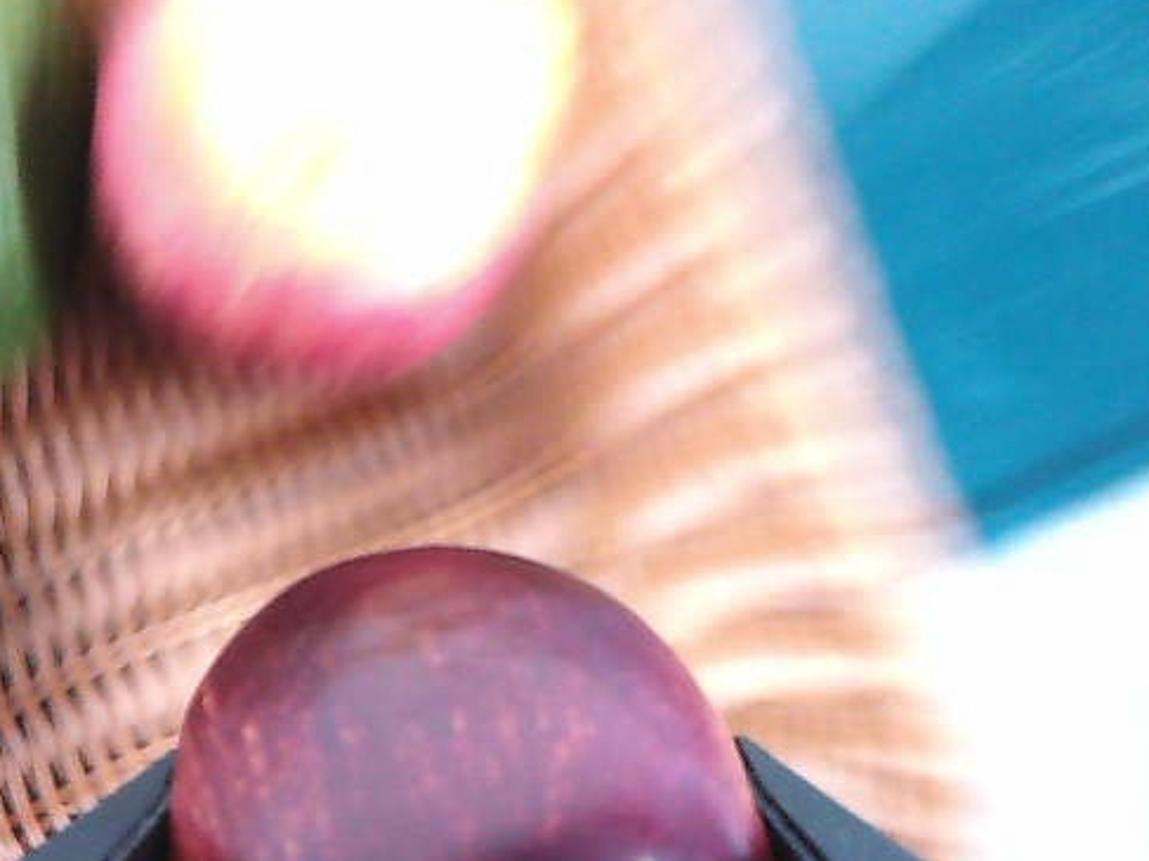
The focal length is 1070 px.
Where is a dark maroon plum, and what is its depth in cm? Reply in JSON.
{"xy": [473, 848], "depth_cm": 9.2}
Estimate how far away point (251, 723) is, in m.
0.10
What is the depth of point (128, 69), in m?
0.14
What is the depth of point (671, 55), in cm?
17.1
